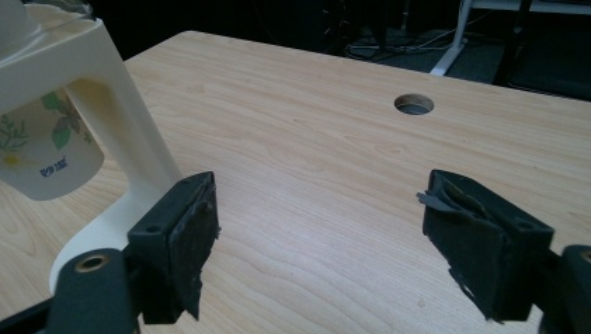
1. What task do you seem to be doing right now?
Possibly reaching toward the cup and its stand
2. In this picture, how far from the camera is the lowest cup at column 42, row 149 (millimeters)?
175 millimetres
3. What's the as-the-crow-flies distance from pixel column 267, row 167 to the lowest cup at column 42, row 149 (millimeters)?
205 millimetres
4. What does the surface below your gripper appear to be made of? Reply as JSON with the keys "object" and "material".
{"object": "tabletop", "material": "wood or wood-grain laminate"}
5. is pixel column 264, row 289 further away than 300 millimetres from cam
no
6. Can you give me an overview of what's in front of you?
I'm looking down at a light wood-grain surface with a round hole near its far edge. On the left is a cream-colored stand holding a cup decorated with flowers and leaves, and the two dark jaws of my gripper are open at the left and right. The background is dark, with some cables and a pale metal leg visible on the floor.
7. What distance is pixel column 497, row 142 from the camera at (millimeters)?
335 millimetres
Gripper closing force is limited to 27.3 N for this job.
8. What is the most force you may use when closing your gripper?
I may close my gripper with at most 27.3 N of force.
